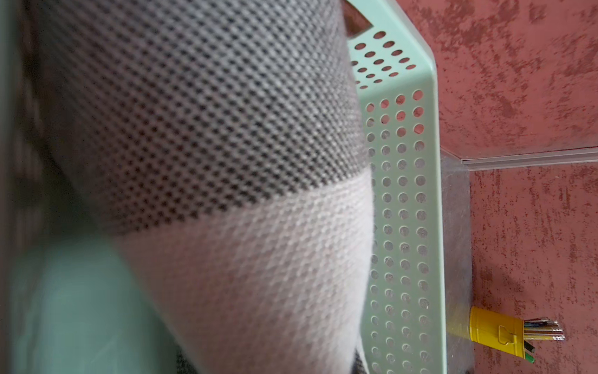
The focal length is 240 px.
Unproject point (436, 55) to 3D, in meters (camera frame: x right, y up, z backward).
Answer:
(0.127, 0.114, -0.219)

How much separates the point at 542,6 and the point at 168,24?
23.9 cm

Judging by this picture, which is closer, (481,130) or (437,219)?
(437,219)

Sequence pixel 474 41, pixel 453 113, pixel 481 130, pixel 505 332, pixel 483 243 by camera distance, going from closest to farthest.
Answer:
pixel 474 41, pixel 453 113, pixel 481 130, pixel 505 332, pixel 483 243

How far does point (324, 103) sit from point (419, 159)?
0.160 meters

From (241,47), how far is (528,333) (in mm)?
940

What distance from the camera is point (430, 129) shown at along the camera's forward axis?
0.598 ft

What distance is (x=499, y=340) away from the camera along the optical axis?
25.68 inches

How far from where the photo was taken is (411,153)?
0.630ft

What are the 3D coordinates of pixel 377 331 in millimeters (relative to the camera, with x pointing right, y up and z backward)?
(64, -110, -195)

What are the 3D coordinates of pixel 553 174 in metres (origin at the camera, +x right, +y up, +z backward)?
(0.733, 0.034, -0.692)

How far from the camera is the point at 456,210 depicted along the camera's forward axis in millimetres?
623

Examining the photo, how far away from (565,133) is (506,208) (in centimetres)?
37.0

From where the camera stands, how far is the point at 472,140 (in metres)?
0.531

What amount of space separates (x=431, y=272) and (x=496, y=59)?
0.642ft

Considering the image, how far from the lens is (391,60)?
16.5 centimetres

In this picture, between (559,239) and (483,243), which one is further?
(483,243)

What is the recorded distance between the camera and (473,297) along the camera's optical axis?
2.652 feet

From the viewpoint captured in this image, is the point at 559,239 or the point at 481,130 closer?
the point at 481,130

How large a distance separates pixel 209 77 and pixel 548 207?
3.243 ft

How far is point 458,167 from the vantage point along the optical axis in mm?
662

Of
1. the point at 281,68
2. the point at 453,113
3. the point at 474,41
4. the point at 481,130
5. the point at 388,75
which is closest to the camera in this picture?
the point at 281,68

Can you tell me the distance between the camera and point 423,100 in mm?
182
